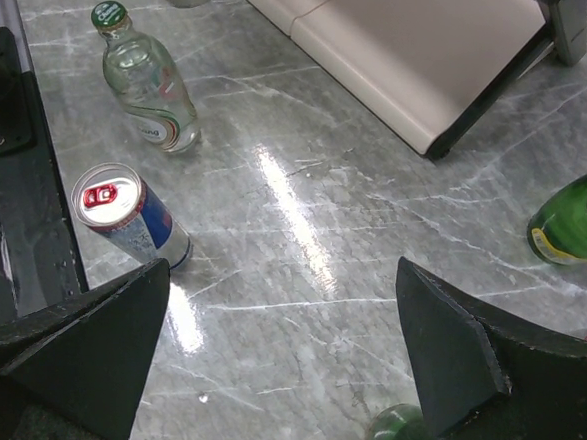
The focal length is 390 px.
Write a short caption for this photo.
A drink can and several glass bottles stand on a grey marbled surface, seen between black gripper jaws.
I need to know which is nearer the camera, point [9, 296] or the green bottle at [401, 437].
The green bottle at [401, 437].
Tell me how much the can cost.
Can't tell from the photo
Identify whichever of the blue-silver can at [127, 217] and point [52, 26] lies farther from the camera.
Point [52, 26].
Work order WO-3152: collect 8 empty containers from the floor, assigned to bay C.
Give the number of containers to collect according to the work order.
8 containers
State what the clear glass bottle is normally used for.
Holding a drink
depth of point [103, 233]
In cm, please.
28.7 centimeters.
